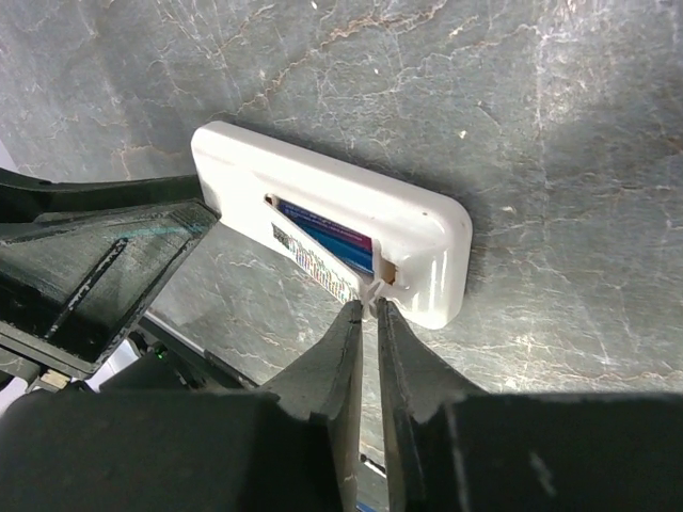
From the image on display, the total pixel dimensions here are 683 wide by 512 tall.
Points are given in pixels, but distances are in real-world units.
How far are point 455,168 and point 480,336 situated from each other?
0.066 meters

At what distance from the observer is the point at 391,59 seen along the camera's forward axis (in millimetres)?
136

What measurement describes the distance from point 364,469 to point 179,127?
0.234 metres

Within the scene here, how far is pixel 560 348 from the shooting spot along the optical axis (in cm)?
14.7

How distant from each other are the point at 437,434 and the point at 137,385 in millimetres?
406

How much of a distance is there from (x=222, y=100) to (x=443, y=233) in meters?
0.120

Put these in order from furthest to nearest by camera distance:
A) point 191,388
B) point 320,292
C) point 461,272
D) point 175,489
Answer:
1. point 191,388
2. point 320,292
3. point 461,272
4. point 175,489

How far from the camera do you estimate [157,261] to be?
0.649 feet

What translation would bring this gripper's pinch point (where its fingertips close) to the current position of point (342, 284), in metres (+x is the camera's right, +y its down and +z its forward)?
(-0.009, -0.008, 0.010)

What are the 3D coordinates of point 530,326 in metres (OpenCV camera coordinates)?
(0.064, 0.024, 0.151)

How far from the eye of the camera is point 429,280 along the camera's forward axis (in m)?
0.152

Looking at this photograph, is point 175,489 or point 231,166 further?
point 231,166

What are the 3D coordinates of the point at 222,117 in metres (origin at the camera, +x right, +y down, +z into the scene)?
(-0.052, -0.061, 0.209)

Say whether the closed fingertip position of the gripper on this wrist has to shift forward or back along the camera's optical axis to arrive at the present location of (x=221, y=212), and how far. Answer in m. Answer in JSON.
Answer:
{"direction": "forward", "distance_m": 0.062}

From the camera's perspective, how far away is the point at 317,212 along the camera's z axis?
169 mm

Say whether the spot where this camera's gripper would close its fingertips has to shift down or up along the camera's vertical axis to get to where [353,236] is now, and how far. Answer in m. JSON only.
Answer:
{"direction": "up", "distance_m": 0.024}

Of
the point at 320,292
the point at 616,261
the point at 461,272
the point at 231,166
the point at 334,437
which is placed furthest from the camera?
the point at 320,292

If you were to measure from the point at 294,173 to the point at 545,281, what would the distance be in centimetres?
9.5

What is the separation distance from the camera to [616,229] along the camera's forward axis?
0.380 ft

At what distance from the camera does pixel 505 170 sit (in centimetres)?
12.9

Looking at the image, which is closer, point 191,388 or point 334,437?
point 334,437

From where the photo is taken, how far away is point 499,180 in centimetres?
13.2

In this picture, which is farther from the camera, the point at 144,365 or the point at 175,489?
the point at 144,365

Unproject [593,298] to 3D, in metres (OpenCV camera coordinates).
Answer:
(0.074, 0.012, 0.130)

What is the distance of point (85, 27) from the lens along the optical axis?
0.822ft

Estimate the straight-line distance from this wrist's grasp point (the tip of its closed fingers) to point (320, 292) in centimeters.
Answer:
8.1

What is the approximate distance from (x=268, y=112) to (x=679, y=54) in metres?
0.138
